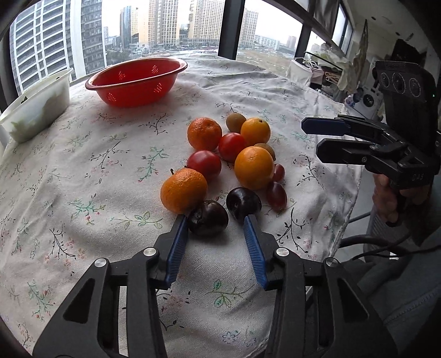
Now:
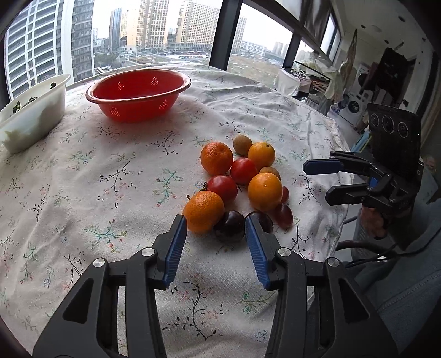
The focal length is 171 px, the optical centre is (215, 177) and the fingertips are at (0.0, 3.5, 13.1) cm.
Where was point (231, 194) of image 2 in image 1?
[215, 170]
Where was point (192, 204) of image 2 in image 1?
[172, 182]
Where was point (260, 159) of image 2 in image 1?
[253, 135]
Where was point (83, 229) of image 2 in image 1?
[67, 202]
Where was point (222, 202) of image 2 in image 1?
[205, 180]
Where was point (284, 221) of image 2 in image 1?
[277, 202]
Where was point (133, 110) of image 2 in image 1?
[128, 94]
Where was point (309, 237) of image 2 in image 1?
[306, 222]
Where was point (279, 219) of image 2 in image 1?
[271, 200]
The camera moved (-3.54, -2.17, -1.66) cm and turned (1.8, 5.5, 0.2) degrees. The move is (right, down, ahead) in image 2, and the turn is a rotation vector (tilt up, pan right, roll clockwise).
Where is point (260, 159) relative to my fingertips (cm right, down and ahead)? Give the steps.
Match in image 1: (253, 135)
Lens distortion: small
Without the rotation = (253, 135) rotated by (-1.8, -5.5, -0.2) degrees = (236, 141)
Parallax in x = 236 - 260 = -24 px
Pixels from centre = 236 - 215 = 21 px
Depth = (focal length * move right - pixels from centre * move ahead) / parallax = (171 * (-3.54) - 21 * (-1.66)) / (-24) = (-605.34 - (-34.86)) / (-24) = -570.48 / (-24) = 23.8 cm
Right of the camera: about 6.5 cm
Down from the camera: about -2.5 cm
From the fingertips = (right, down, depth) - fingertips = (6.5, -2.5, 23.8) - (0.0, 3.5, 13.1) = (6.5, -6.0, 10.7) cm
Between the fingers? no
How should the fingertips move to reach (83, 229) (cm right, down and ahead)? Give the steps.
Match in image 1: (67, 202)
Lens distortion: too large to triangulate
Estimated depth: about 13.4 cm
Right of the camera: about -13.8 cm
Down from the camera: about 5.5 cm
From the fingertips = (right, down, depth) - fingertips = (-13.8, 5.5, 13.4) - (0.0, 3.5, 13.1) = (-13.8, 2.0, 0.3) cm
Between the fingers? no
